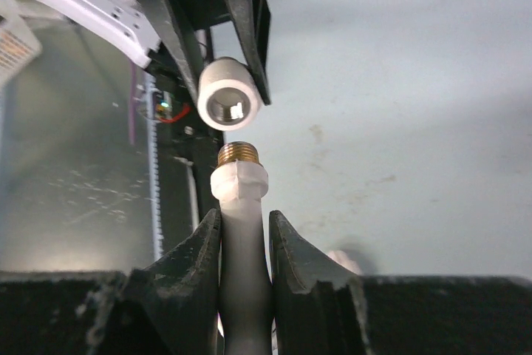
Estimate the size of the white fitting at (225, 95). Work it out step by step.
Physical size ≈ 4.5 cm
Endpoints: (211, 63), (239, 127)
Size in pixels = √((239 - 211)² + (127 - 63)²) = 70 px
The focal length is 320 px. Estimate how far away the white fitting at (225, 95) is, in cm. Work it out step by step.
Distance from the camera = focal length × physical size / size in pixels = 320 × 4.5 / 70 = 20.6 cm
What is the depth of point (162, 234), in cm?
55.4
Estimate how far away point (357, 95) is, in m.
0.568
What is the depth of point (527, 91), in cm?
52.3
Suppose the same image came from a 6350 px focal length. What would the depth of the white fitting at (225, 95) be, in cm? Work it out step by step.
Distance from the camera = focal length × physical size / size in pixels = 6350 × 4.5 / 70 = 408.2 cm
